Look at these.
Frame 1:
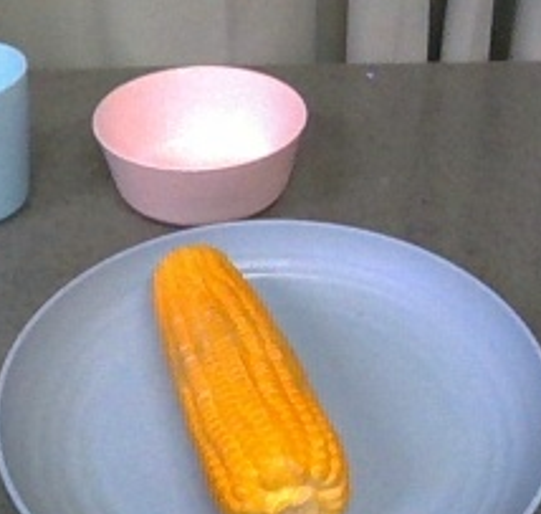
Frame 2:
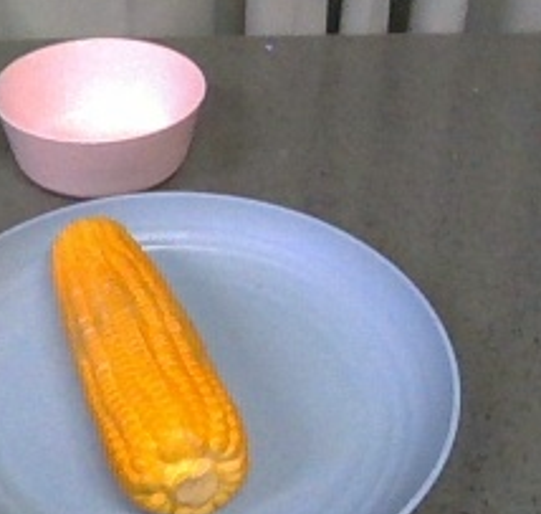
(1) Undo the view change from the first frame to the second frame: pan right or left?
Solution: left
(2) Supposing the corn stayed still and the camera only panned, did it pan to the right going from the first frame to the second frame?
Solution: yes
